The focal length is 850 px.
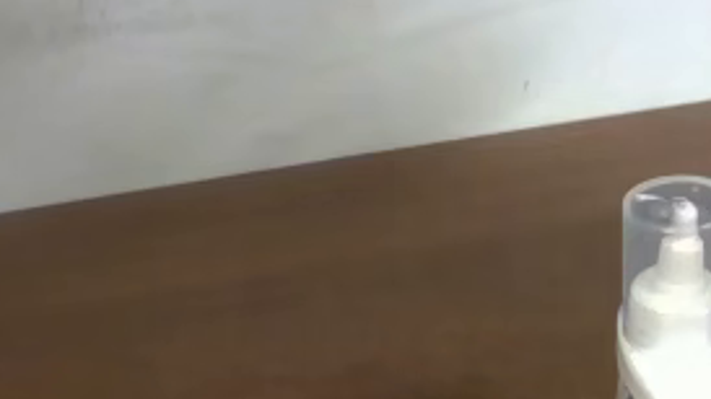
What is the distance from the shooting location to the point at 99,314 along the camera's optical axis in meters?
0.489

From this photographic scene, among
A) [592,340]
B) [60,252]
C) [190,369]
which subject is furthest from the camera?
[60,252]

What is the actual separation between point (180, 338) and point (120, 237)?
0.483ft

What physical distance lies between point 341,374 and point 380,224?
151 mm

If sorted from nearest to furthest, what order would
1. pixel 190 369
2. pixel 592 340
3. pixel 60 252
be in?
pixel 592 340 < pixel 190 369 < pixel 60 252

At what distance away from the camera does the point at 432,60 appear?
0.612 metres

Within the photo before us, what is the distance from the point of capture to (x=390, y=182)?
1.934 ft

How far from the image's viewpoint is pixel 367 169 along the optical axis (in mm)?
613

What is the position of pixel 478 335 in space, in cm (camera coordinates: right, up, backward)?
(6.2, -6.8, -41.6)

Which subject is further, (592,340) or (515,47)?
(515,47)

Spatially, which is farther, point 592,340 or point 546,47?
point 546,47

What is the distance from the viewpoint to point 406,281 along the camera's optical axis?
1.547 feet

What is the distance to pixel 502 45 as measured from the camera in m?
0.609

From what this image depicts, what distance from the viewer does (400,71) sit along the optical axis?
0.613m

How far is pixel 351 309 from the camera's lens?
453 millimetres

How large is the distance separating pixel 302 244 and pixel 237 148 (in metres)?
0.135

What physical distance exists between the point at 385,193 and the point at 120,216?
7.52 inches

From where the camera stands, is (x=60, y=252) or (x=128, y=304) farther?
(x=60, y=252)

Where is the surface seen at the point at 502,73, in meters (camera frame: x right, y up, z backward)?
(0.106, 0.089, -0.618)

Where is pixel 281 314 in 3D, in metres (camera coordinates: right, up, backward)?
(-0.040, -0.064, -0.460)

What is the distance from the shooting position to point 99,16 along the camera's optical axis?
23.15 inches

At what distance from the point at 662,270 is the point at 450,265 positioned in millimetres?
261

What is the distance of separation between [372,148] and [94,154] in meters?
0.204
